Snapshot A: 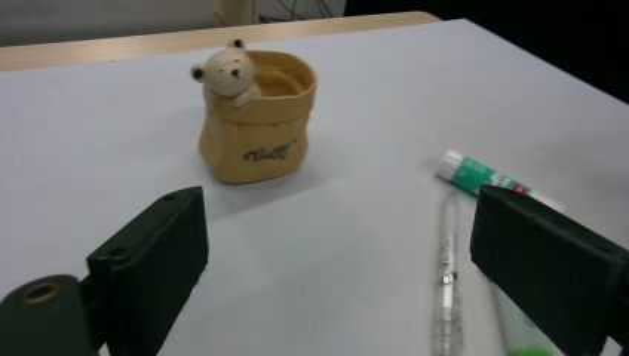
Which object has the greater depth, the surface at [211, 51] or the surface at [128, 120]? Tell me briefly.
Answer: the surface at [211, 51]
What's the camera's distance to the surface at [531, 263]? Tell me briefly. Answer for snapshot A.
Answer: I'd say 7.5 cm.
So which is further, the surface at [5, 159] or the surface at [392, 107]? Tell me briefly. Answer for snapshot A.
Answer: The surface at [392, 107], it's more distant.
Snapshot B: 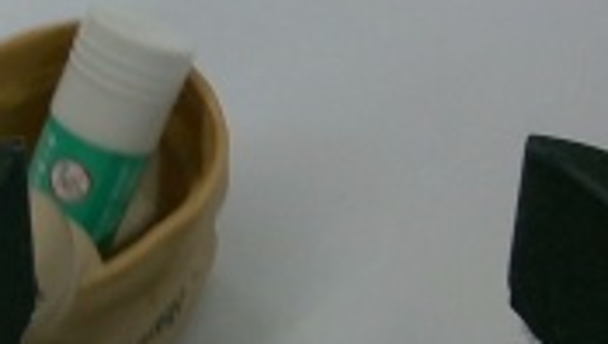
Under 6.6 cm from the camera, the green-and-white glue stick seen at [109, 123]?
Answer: No.
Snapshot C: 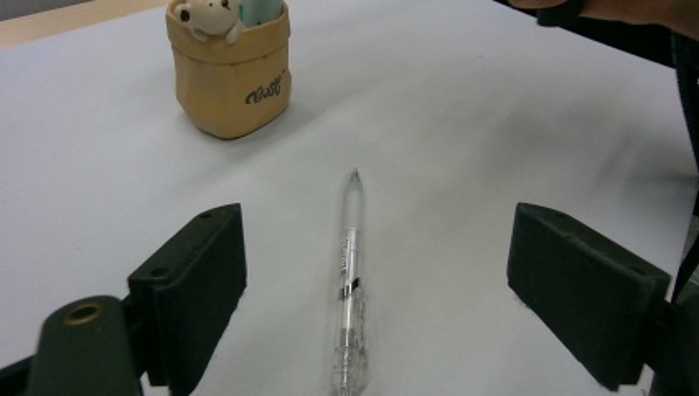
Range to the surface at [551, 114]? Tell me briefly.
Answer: Estimated at 33.3 cm.
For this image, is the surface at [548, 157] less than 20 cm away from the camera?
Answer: No.
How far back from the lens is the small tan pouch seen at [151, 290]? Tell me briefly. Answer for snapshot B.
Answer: 16.6 cm from the camera.
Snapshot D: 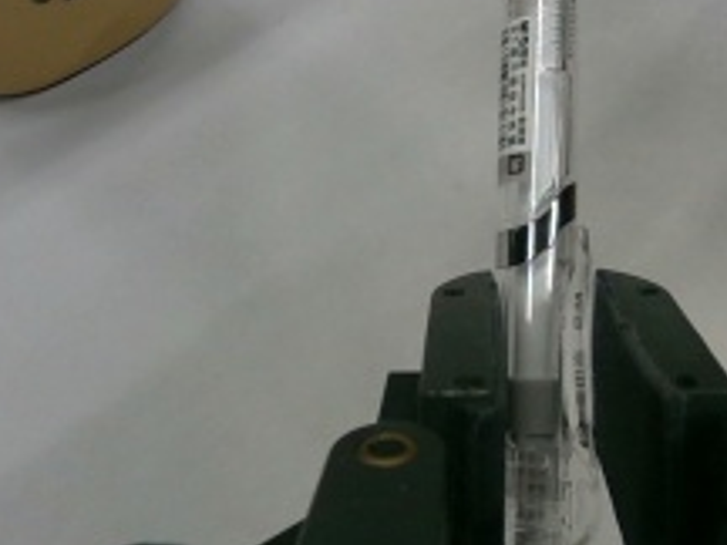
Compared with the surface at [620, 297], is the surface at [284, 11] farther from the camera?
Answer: Yes.
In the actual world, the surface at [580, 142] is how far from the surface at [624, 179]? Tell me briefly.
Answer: Approximately 1.8 cm.
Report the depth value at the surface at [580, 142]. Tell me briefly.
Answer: About 22.1 cm from the camera.
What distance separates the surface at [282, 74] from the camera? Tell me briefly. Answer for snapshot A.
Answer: 24.9 cm from the camera.
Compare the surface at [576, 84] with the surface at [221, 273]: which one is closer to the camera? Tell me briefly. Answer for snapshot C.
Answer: It looks like the surface at [221, 273] is nearer.
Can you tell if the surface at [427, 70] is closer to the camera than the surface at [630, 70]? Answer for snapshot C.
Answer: Yes.
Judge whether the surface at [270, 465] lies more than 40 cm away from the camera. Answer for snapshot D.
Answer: No.
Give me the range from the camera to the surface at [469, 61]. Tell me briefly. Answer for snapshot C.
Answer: Approximately 37.8 cm.
